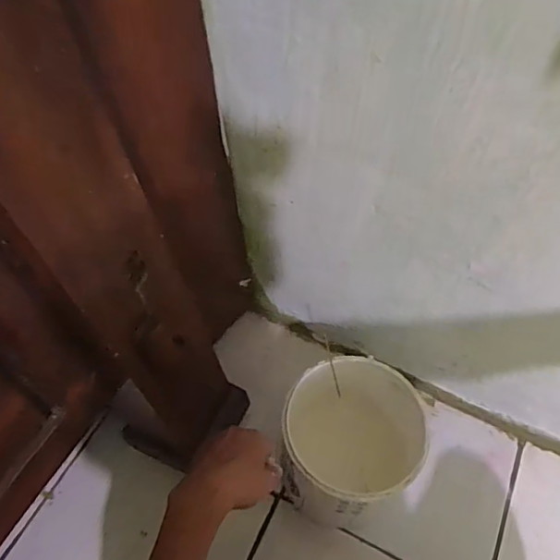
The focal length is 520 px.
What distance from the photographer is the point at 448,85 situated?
0.46 metres

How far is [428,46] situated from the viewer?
0.45 meters

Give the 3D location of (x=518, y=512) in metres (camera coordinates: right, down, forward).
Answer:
(0.351, 0.341, 0.765)

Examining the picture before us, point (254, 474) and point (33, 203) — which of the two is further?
point (254, 474)

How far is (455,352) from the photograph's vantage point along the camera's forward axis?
2.459 ft

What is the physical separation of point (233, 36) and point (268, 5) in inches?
2.28

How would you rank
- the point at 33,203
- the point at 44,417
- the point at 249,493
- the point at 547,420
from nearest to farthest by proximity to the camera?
1. the point at 33,203
2. the point at 249,493
3. the point at 44,417
4. the point at 547,420

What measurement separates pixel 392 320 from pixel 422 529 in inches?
11.80

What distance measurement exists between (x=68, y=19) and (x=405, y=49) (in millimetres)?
274

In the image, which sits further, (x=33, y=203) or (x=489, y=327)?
(x=489, y=327)

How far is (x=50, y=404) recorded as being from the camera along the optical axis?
0.52 m

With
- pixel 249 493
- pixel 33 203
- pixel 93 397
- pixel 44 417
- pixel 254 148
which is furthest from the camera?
pixel 254 148

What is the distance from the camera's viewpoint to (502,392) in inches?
30.93

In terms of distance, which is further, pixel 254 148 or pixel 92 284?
pixel 254 148

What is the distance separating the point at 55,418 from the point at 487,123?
1.658ft

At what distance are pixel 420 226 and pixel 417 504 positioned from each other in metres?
0.42

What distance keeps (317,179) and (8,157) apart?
0.37m

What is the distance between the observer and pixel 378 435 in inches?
30.24

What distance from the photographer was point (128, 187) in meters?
0.45

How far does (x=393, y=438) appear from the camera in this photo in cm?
76.9

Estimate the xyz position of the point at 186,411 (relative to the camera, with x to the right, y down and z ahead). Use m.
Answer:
(-0.130, 0.182, 0.721)

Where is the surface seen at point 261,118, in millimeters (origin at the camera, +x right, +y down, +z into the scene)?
(-22, -185, 597)

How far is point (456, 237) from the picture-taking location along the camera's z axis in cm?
59.5
